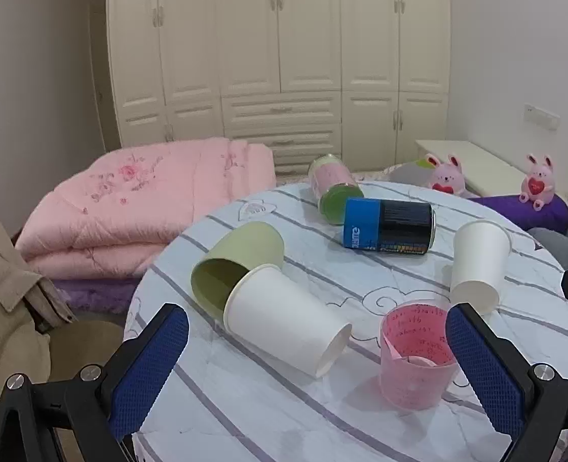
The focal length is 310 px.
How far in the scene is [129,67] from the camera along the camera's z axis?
1.730 metres

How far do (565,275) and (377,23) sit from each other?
2.062 meters

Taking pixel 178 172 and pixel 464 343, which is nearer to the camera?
pixel 464 343

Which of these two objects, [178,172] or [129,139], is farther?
[129,139]

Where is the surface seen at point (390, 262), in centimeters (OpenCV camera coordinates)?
(12.8, 3.9, 36.1)

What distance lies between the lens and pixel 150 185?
3.492 feet

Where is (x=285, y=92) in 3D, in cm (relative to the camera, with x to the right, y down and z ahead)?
(-0.7, -88.0, 186.0)

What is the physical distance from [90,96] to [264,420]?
12.483 feet

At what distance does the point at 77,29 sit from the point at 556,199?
13.097 feet

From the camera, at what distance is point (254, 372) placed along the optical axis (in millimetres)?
243

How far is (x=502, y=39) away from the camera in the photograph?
1104mm

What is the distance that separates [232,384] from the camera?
9.17 inches

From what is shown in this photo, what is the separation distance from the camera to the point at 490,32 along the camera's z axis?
3.887 feet

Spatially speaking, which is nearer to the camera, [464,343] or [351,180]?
[464,343]

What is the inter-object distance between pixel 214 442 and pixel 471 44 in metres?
2.128

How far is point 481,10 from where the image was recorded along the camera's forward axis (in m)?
1.190

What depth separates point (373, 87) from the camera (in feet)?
6.013
